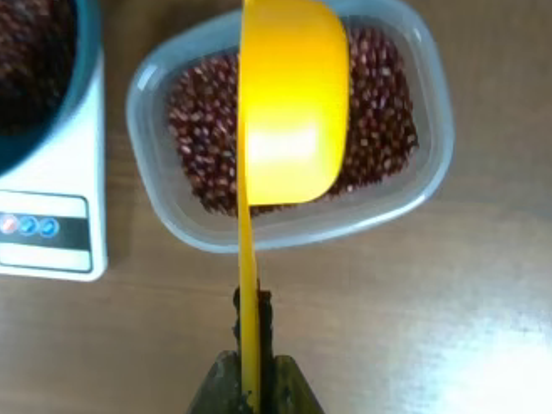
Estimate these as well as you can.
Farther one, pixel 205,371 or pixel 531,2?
Pixel 205,371.

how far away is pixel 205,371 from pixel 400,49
25.4 centimeters.

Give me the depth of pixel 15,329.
39.7 centimeters.

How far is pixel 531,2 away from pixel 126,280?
31.4 centimeters.

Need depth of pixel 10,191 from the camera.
34.9 centimeters.

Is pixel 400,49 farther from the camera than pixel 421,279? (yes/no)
No.

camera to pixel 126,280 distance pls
38.1 centimeters.

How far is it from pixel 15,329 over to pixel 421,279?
29.1 centimeters.

